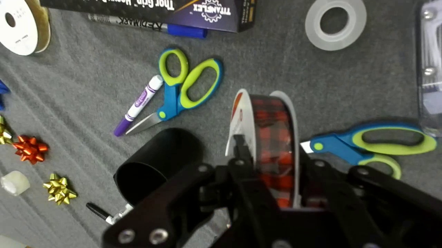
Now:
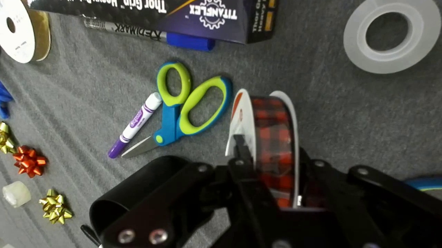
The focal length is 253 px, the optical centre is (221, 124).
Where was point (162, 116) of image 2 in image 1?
[164, 95]
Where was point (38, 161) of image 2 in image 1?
[40, 148]
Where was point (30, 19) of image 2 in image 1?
[32, 14]
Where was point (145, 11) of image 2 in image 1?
[156, 9]
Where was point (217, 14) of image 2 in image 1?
[215, 11]
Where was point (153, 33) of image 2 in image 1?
[155, 25]
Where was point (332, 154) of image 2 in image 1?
[302, 113]
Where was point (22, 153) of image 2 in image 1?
[23, 142]
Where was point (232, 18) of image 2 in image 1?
[227, 14]
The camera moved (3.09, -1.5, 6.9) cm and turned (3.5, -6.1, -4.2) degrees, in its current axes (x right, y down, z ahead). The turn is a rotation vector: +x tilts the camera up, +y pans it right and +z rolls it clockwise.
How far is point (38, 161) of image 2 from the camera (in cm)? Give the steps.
Same point in image 1: (40, 148)
Lens distortion: small
Corrected for the turn = (40, 148) rotated by (-3.5, 6.1, 4.2) degrees = (75, 150)
Parallax in x = 75 - 38 = 37 px
Pixels from centre = 75 - 221 = -146 px
Depth = (focal length * move right - pixels from centre * move ahead) / parallax = (253 * 3.09 - (-146) * 6.9) / 37 = (781.77 - (-1007.4)) / 37 = 1789.17 / 37 = 48.4 cm
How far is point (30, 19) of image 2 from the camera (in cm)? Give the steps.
Same point in image 1: (32, 14)
Lens distortion: small
Corrected for the turn = (32, 14) rotated by (-3.5, 6.1, 4.2) degrees = (82, 27)
Parallax in x = 82 - 30 = 52 px
Pixels from centre = 82 - 221 = -139 px
Depth = (focal length * move right - pixels from centre * move ahead) / parallax = (253 * 3.09 - (-139) * 6.9) / 52 = (781.77 - (-959.1)) / 52 = 1740.87 / 52 = 33.5 cm
